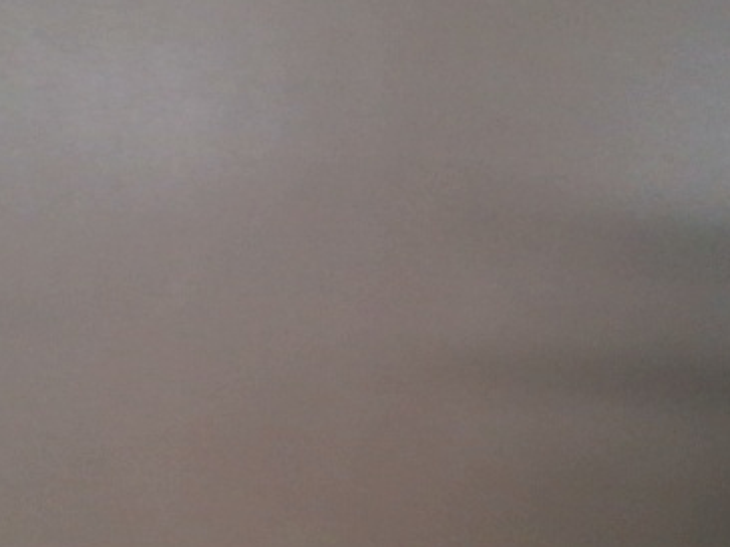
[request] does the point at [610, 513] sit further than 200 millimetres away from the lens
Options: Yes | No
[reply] Yes
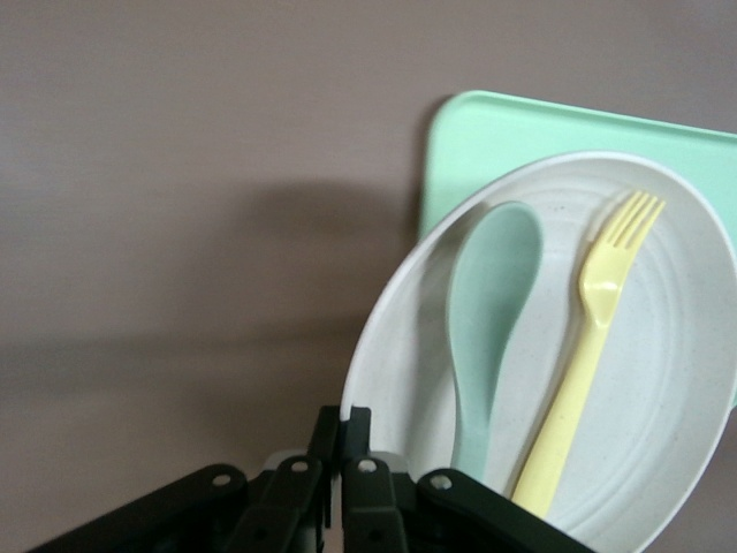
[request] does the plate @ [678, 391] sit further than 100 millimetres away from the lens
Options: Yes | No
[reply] Yes
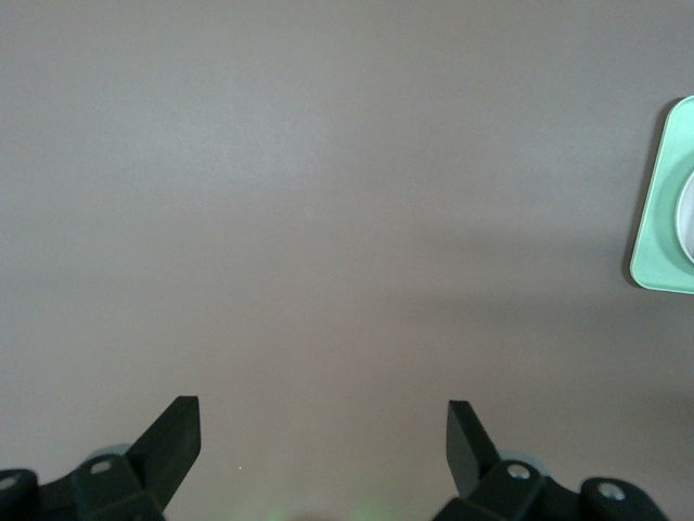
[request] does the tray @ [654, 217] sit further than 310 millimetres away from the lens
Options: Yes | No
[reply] Yes
